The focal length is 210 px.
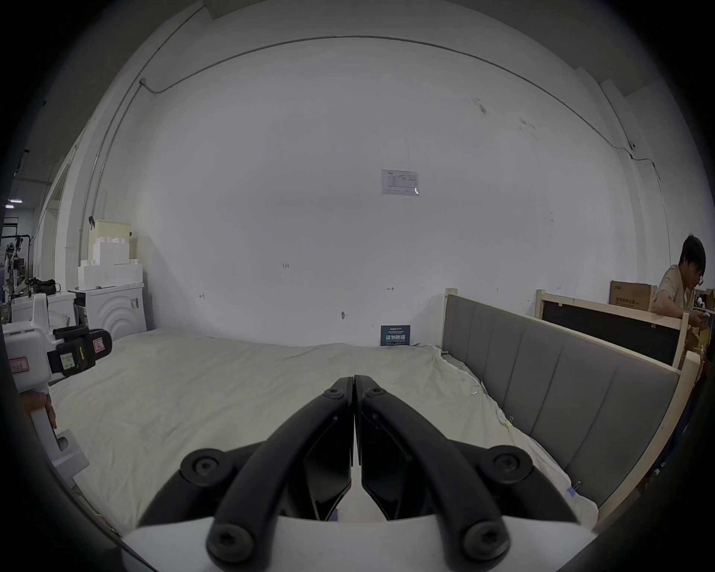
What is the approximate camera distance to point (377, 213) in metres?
1.182

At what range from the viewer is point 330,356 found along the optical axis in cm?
102.4

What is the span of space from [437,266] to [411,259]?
16.5cm

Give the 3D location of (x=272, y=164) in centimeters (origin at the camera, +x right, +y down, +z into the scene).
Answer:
(-54.9, -77.9, 113.9)

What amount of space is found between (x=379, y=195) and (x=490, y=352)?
1.000m

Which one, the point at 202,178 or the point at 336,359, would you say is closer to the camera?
the point at 336,359

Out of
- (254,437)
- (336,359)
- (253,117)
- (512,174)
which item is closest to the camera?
(254,437)

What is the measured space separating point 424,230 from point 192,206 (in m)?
1.607

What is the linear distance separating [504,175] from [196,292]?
2346mm

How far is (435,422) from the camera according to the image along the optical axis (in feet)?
1.651

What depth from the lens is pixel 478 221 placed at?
119.1 centimetres

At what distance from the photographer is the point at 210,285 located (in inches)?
47.16

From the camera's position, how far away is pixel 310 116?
43.50 inches

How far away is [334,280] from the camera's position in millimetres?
1210

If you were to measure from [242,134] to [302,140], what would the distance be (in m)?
0.488

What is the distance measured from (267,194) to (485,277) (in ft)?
4.882

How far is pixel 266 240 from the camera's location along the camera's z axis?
1184 mm

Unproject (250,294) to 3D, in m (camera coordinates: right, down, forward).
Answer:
(-0.668, 0.051, 1.208)

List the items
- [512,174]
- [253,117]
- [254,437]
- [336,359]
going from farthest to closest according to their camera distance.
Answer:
[512,174], [253,117], [336,359], [254,437]

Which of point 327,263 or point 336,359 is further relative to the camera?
point 327,263

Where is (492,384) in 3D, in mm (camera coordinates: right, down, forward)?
(469, 342, 588)

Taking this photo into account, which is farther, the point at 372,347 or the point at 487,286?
the point at 487,286

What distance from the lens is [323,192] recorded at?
3.823 ft
